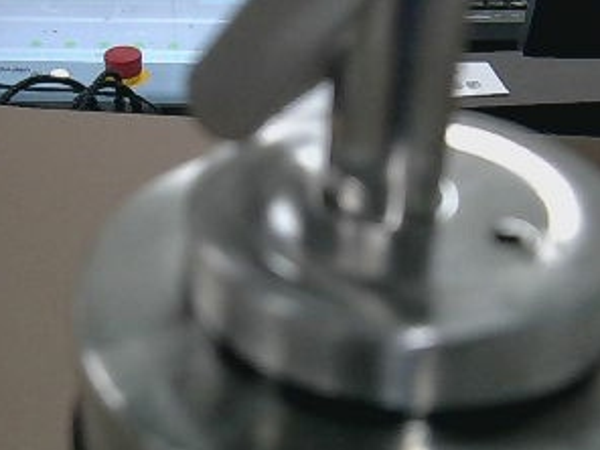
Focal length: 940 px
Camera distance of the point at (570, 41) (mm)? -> 539 mm
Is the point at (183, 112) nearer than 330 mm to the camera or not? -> No
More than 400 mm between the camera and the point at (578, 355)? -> No
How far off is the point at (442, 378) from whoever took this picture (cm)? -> 16.1 cm
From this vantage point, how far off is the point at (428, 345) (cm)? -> 15.9 cm
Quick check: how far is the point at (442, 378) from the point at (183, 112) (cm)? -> 57.3 cm
